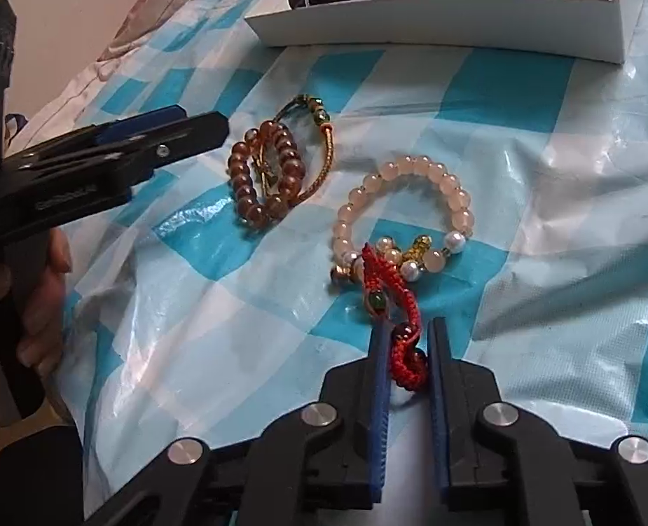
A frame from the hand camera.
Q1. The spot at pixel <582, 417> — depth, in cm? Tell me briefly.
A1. The spot at pixel <582, 417> appears at a camera distance of 9.0 centimeters.

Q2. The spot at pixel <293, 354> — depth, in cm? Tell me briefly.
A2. The spot at pixel <293, 354> appears at a camera distance of 15.1 centimeters.

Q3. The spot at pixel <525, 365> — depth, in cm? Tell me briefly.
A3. The spot at pixel <525, 365> appears at a camera distance of 10.9 centimeters.

